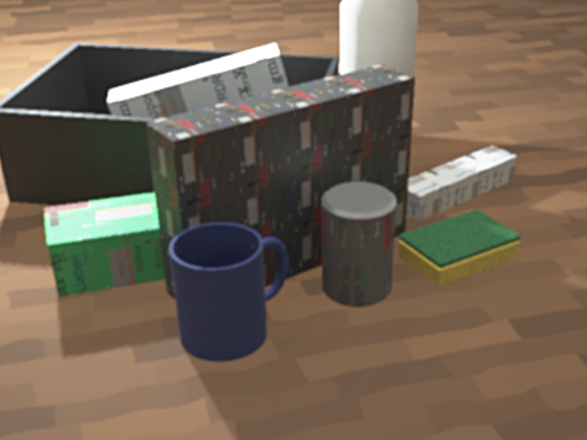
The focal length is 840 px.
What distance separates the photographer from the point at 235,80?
101.8cm

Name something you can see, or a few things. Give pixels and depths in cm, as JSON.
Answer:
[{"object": "box", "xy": [201, 86], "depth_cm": 101.6}, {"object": "can", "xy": [357, 244], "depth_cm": 81.8}, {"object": "mug", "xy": [226, 295], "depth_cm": 75.0}, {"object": "sponge", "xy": [458, 246], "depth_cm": 90.3}]

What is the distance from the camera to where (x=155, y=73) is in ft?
4.046

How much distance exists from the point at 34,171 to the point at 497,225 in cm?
55.7

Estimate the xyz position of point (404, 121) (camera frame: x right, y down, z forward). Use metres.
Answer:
(0.120, -0.105, 0.914)

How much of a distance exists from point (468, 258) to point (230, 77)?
1.164 feet

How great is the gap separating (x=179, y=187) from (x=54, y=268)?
182 millimetres

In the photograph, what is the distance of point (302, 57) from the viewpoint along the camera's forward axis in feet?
3.873

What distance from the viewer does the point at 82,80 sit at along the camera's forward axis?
125.3 centimetres

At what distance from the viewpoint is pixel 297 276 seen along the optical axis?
2.997ft

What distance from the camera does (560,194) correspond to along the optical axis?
1.071 m

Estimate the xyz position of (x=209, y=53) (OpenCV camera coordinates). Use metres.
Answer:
(-0.116, -0.230, 1.203)

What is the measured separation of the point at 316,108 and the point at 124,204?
0.243 metres

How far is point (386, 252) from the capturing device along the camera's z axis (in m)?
0.836

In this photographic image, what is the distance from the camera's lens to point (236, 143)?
2.624 ft
